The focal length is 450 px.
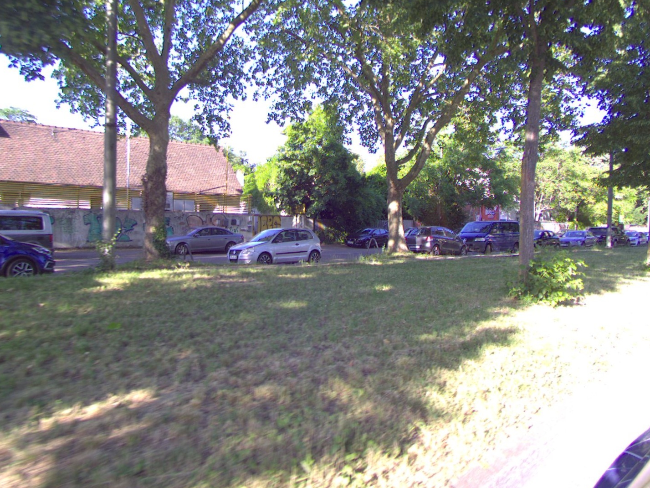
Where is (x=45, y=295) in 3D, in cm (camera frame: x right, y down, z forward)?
(-437, 79, 670)

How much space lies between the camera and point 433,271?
1207cm

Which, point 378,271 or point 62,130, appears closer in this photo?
point 378,271

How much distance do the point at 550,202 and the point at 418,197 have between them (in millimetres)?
29210

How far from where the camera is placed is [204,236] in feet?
75.8

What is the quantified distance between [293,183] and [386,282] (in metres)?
25.0

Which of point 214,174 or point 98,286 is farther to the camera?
point 214,174

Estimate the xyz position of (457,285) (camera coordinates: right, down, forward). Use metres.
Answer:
(2.71, 0.83, 9.80)

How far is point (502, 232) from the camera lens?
85.5 feet

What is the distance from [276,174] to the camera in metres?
34.0

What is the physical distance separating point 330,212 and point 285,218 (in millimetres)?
5875

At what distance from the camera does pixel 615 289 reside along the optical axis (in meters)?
10.3

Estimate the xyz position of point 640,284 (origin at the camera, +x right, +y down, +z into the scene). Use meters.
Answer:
(7.26, 0.88, 11.43)

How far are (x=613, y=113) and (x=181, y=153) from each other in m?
24.0

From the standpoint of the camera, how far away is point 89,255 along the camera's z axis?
66.7 feet

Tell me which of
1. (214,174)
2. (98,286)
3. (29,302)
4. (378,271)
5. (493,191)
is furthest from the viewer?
(493,191)

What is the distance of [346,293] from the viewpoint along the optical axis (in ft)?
27.1

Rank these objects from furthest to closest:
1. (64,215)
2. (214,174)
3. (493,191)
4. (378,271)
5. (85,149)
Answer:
(493,191)
(214,174)
(85,149)
(64,215)
(378,271)

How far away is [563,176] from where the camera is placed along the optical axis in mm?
57874

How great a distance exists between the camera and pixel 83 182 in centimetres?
2394

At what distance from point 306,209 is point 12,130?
18.8 m

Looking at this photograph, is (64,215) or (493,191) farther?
(493,191)

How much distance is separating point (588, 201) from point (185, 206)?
6141 centimetres
